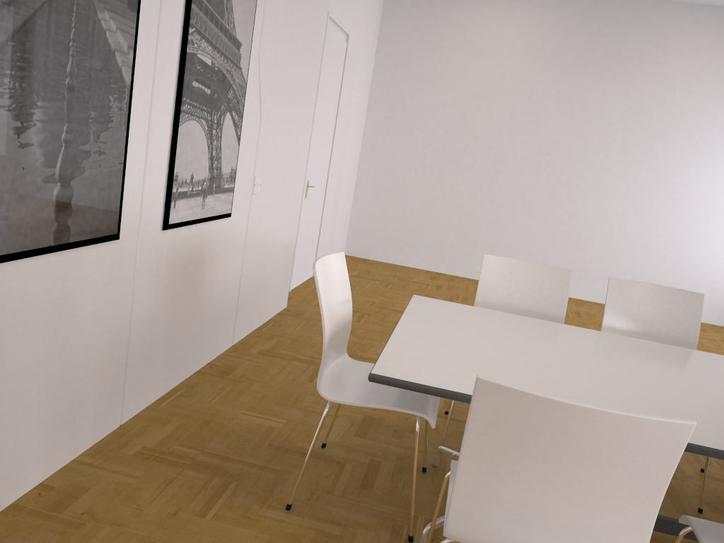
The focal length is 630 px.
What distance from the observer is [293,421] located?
3.13 metres

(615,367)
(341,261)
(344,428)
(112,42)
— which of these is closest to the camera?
(112,42)

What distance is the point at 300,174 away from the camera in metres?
4.88

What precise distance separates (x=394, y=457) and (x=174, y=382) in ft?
4.04

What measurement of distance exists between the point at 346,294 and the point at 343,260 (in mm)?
147

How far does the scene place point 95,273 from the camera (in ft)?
7.90

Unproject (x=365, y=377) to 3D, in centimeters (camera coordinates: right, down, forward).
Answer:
(2, 49, 259)

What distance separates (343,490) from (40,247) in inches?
58.7

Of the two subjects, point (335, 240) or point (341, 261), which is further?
point (335, 240)

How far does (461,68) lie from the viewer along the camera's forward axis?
7.48 meters

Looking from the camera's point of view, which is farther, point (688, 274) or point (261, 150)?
point (688, 274)

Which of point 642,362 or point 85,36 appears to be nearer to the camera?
point 85,36

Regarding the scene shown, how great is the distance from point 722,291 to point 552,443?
697 centimetres

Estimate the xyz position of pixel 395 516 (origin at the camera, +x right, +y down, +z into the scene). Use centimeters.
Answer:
(13, 101, 246)

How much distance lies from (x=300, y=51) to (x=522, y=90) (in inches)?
153

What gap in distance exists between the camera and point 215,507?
91.8 inches

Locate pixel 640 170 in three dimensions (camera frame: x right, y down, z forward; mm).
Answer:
(3232, -1024, 7264)

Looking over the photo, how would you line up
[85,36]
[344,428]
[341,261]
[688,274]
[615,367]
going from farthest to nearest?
[688,274]
[344,428]
[341,261]
[615,367]
[85,36]

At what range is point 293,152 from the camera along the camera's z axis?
458cm

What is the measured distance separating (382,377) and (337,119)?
4710 millimetres

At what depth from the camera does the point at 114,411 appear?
2.75 meters

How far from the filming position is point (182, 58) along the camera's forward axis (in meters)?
2.73

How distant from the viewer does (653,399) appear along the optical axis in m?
2.09
